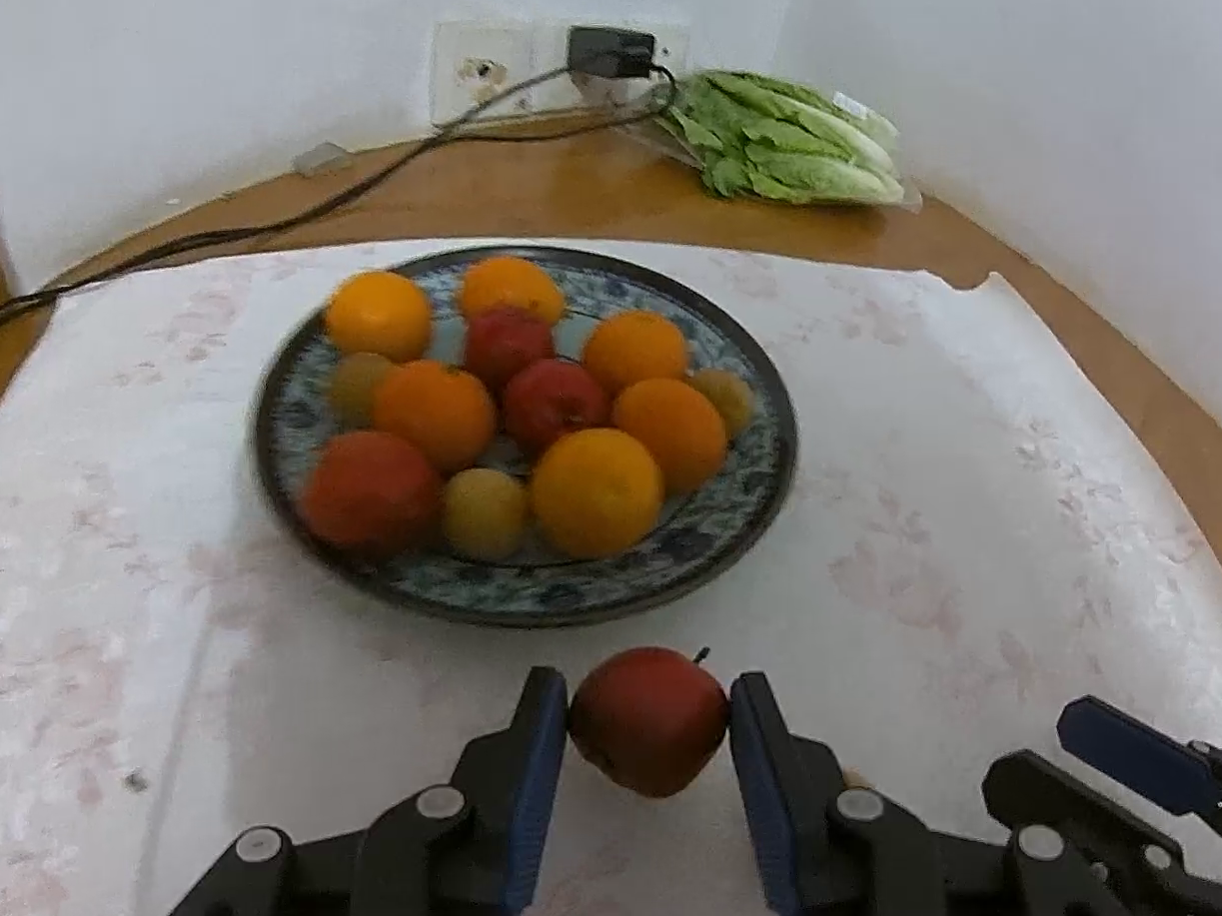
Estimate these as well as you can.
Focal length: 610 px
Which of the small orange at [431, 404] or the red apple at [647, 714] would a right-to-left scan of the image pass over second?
the small orange
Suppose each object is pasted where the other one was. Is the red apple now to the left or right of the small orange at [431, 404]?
left
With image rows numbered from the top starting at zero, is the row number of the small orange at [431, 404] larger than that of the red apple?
no
